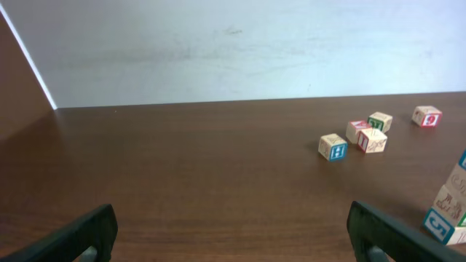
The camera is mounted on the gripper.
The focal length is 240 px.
Input: Tell me which way, left or right, the TCP should go for the blue-faced block at (334, 149).
Output: right
Input: my fingertips and the green-printed block at (378, 123), less than 100 centimetres apart? Yes or no?
Output: yes
Input: how far do the fingers have to go forward to get to the blue-faced block at (334, 149)
Output: 25.3 centimetres
